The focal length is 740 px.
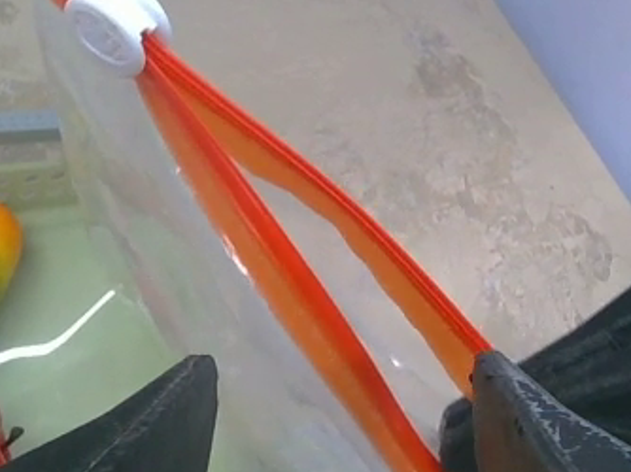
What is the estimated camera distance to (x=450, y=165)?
638 mm

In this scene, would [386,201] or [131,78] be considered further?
[386,201]

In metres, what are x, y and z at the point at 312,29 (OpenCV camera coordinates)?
(-0.001, -0.179, 0.641)

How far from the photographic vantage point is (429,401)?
177 mm

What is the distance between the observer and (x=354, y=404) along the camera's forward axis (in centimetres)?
16.8

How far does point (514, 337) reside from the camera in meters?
0.57

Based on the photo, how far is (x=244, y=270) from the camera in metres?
0.16

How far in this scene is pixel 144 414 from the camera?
10.9cm

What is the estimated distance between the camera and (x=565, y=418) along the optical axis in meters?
0.10

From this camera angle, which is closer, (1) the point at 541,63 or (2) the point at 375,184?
(2) the point at 375,184

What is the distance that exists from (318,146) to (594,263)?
285mm

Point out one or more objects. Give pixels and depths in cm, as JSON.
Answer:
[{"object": "zipper", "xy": [263, 236], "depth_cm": 14.8}, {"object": "white slider", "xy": [114, 19], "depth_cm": 13.0}]

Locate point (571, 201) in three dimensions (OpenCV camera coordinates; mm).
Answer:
(248, -34, 691)

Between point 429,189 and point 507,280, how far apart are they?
99mm

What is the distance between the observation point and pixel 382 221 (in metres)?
0.57

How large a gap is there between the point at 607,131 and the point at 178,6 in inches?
18.42

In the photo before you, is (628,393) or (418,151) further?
(418,151)

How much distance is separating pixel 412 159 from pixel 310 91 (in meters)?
0.10
